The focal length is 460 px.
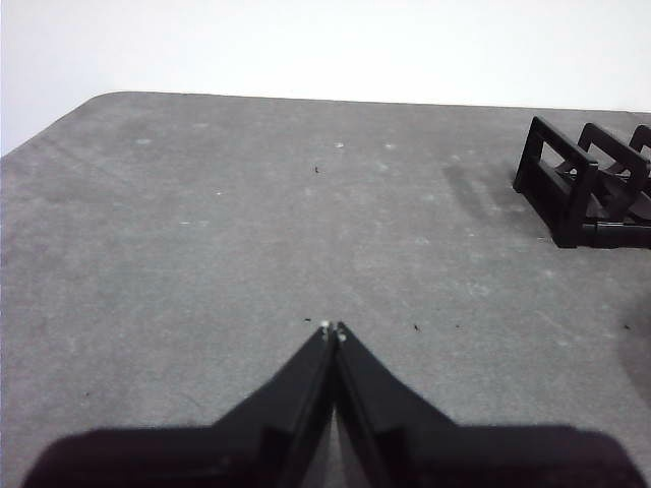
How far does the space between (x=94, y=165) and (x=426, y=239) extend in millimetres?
349

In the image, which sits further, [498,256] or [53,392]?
[498,256]

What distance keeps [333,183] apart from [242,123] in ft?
0.69

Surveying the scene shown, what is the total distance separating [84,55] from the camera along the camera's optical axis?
68.7cm

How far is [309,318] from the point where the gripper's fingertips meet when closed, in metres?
0.18

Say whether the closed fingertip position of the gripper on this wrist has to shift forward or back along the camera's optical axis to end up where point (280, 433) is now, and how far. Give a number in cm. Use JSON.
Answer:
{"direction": "back", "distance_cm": 6.6}

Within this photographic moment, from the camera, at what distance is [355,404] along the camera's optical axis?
8.8cm

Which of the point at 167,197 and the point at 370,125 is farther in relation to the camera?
the point at 370,125

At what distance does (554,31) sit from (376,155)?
1.242 ft

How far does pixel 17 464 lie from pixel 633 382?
33.2cm

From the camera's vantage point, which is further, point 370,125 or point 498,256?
point 370,125

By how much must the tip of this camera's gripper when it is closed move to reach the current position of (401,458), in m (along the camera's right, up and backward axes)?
(0.008, 0.001, 0.076)

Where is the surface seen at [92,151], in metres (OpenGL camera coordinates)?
(-0.266, 0.103, -0.513)

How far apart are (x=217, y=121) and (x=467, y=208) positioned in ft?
1.18

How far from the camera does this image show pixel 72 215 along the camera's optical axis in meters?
0.40

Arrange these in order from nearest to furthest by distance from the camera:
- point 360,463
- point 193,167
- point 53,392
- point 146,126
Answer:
point 360,463 < point 53,392 < point 193,167 < point 146,126

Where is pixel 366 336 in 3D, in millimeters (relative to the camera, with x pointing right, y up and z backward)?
(22, -59, -297)

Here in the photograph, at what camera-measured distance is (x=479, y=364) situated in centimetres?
28.2

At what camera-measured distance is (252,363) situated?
27.3 cm

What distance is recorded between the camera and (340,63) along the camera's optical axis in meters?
0.71

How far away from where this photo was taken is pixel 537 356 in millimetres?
290

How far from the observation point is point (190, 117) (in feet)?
2.06

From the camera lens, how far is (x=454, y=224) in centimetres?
42.2

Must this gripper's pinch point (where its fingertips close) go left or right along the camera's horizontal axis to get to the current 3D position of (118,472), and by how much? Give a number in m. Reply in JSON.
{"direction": "left", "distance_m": 0.024}

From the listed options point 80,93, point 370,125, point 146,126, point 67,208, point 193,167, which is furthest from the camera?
point 80,93

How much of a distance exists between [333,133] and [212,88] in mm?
239

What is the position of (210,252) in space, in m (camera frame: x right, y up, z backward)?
(-0.097, -0.006, -0.365)
